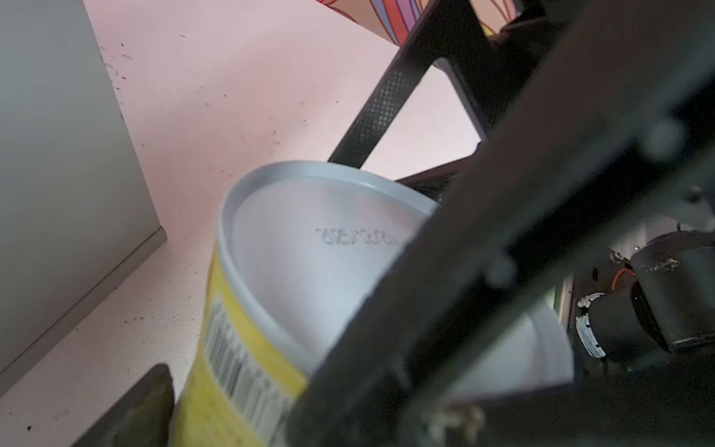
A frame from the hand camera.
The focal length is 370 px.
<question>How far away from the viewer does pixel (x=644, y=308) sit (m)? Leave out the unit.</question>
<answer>0.308</answer>
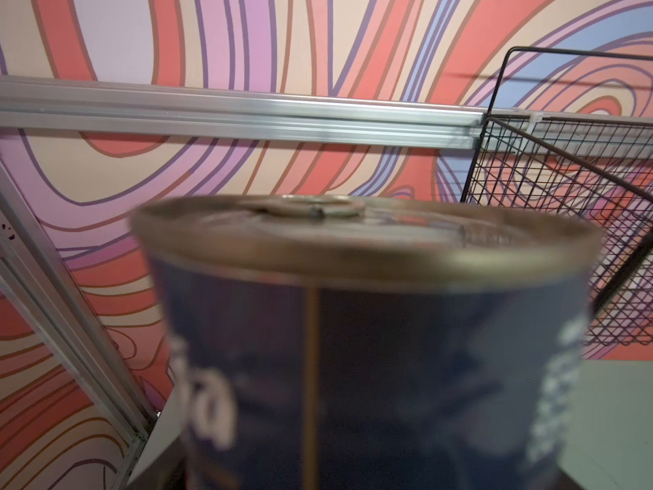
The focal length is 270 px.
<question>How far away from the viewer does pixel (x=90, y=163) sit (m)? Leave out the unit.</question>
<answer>0.279</answer>
